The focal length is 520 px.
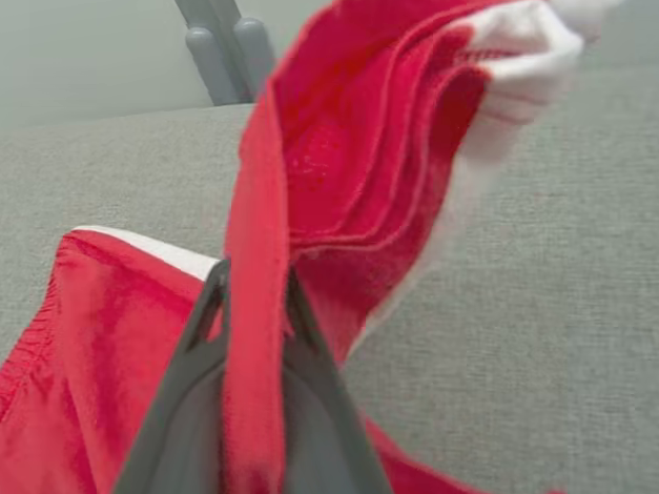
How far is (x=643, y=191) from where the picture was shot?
266 millimetres

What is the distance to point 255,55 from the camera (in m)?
0.67

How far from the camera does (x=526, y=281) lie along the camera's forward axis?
248mm

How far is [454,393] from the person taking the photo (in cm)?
22.5

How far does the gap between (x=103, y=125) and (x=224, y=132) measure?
0.370ft

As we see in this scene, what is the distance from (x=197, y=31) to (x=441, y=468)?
0.60 metres

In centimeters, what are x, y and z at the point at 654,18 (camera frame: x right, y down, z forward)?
(34.0, -24.3, 60.4)

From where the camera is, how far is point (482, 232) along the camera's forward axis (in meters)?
0.27

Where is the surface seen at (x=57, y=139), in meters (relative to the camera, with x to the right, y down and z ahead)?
(-0.219, -0.088, 0.389)

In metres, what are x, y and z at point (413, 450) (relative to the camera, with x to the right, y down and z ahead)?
(0.032, 0.080, 0.215)

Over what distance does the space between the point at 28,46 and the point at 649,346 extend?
78.5cm

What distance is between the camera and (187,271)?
0.24 metres

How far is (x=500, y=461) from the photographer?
21.0 centimetres

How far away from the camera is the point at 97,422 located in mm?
189

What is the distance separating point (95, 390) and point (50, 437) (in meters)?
0.03

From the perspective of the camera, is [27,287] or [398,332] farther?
[27,287]

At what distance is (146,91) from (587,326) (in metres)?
0.69

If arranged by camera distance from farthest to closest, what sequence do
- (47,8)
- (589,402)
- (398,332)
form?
(47,8)
(398,332)
(589,402)

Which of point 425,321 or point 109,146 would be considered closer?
point 425,321

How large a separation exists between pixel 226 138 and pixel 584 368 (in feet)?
0.79

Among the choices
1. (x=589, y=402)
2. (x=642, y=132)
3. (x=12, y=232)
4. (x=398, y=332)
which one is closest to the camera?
(x=589, y=402)

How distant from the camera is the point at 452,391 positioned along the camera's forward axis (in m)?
0.23

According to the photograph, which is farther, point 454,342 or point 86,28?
point 86,28
